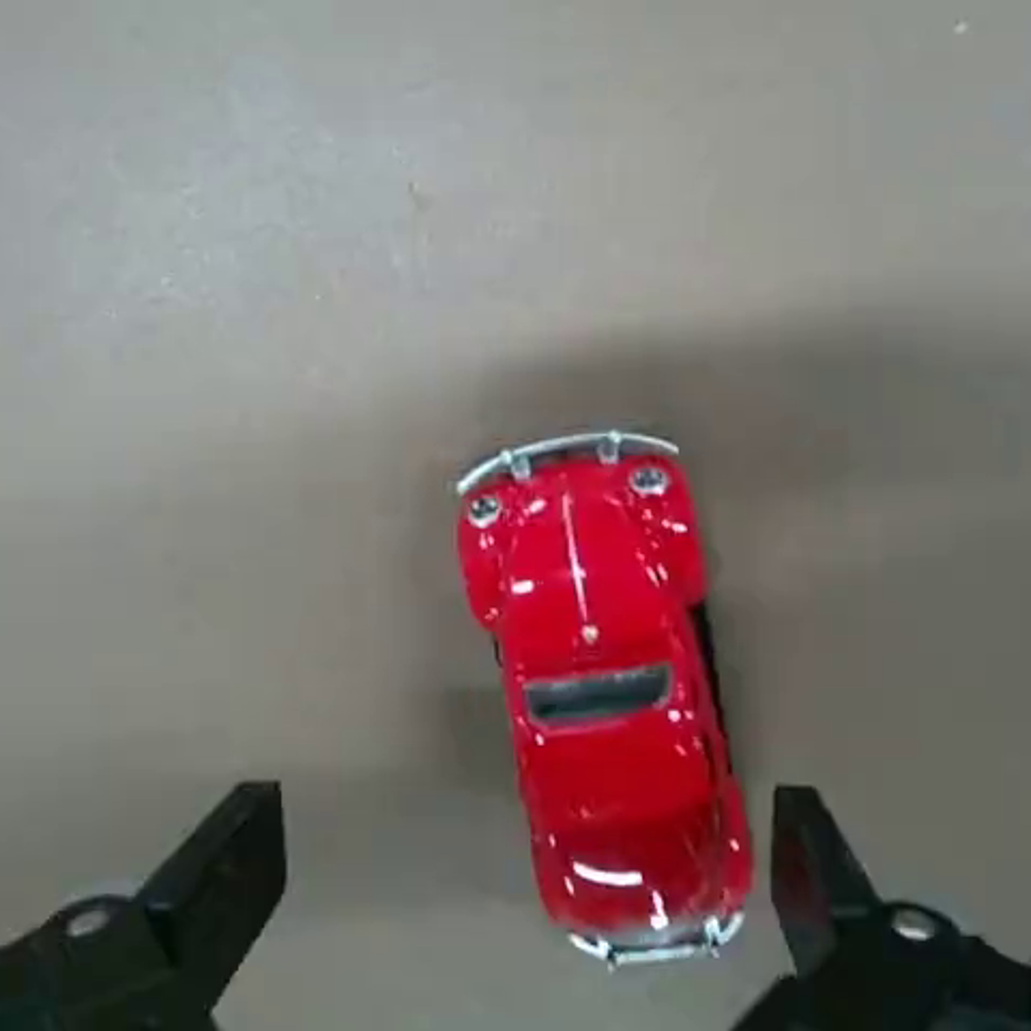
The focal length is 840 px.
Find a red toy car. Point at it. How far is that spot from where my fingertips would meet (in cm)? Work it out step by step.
Where the fingertips would meet: at (533, 797), depth ≈ 15.6 cm
Red toy car: at (598, 690), depth ≈ 15.0 cm
Ahead = object depth − fingertip depth = 15.0 − 15.6 = -0.6 cm
Right of the fingertips ≈ 1.2 cm
Down from the fingertips ≈ -2.1 cm
Distance = √(ahead² + right² + down²) = √((-0.6)² + 1.2² + (-2.1)²) = 2.5 cm
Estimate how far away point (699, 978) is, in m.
0.200
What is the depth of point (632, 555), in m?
0.151
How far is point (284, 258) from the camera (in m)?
0.162
